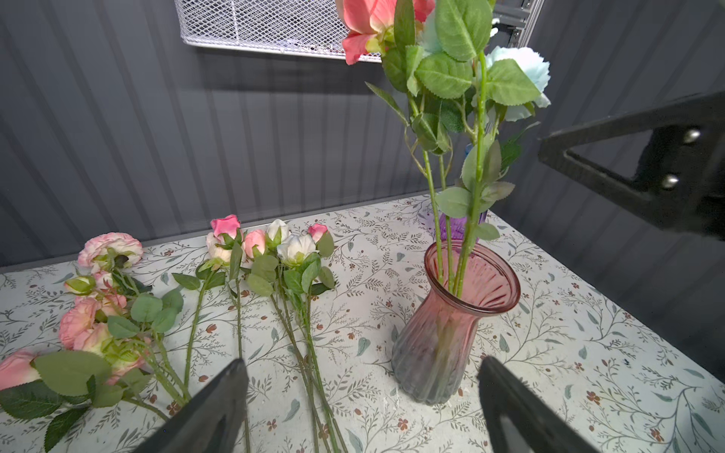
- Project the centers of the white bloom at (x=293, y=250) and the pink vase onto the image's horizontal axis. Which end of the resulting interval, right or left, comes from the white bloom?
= left
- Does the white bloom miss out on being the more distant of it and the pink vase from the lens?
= no
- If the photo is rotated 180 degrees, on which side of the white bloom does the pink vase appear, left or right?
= left
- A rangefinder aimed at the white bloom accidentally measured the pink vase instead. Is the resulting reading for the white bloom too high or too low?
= too low
